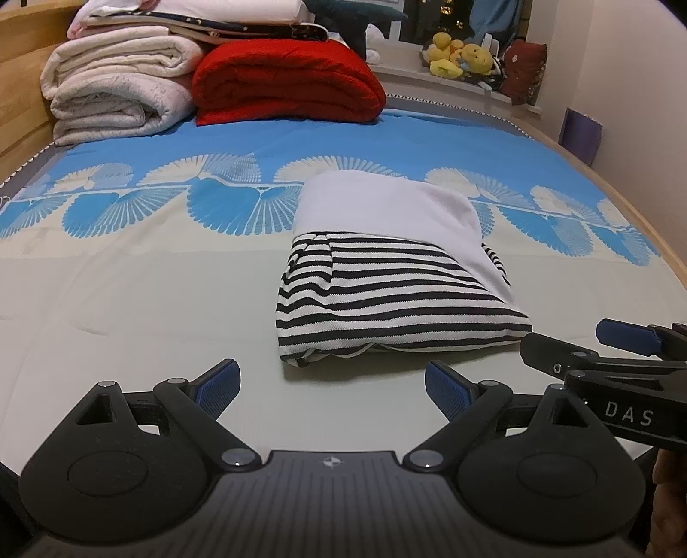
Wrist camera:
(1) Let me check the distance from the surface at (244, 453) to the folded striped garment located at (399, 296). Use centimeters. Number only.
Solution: 23.7
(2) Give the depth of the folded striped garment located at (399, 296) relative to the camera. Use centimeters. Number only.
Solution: 28.3
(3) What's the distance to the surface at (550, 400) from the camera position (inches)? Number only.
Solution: 2.9
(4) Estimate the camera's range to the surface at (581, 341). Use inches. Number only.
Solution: 13.2
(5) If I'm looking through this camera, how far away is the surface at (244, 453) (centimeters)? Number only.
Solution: 6.0
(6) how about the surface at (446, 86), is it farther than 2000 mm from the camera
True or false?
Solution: false
